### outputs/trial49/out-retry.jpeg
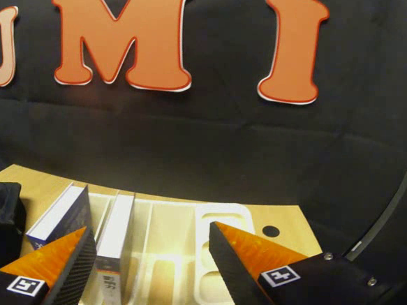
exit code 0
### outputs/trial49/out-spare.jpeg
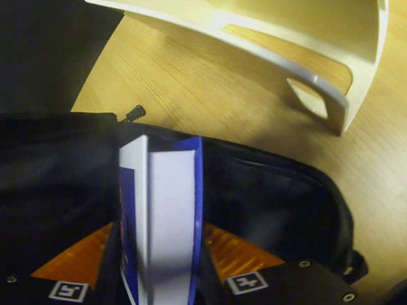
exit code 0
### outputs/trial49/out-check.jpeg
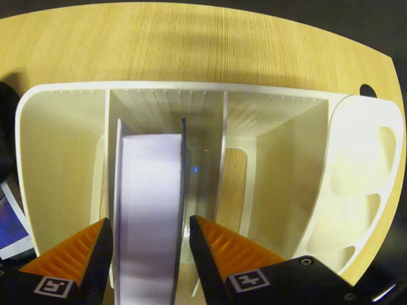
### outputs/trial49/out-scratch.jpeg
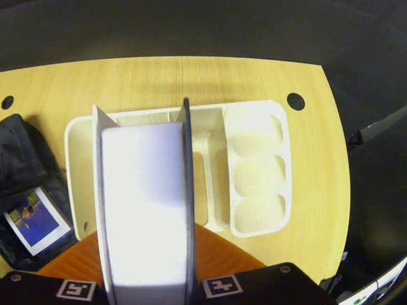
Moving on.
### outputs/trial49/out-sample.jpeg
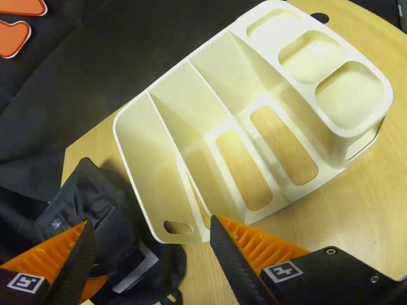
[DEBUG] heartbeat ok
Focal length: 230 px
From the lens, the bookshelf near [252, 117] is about 41.9 centimetres away.
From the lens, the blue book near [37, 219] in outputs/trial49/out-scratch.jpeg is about 37.1 centimetres away.
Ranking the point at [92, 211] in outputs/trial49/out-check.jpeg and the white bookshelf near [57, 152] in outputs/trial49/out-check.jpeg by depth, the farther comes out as the point at [92, 211] in outputs/trial49/out-check.jpeg.
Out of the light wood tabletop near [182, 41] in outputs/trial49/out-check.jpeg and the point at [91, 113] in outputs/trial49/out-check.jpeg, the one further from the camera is the light wood tabletop near [182, 41] in outputs/trial49/out-check.jpeg.
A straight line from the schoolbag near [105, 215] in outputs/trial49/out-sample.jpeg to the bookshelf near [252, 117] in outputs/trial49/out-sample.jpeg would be 36.3 centimetres long.
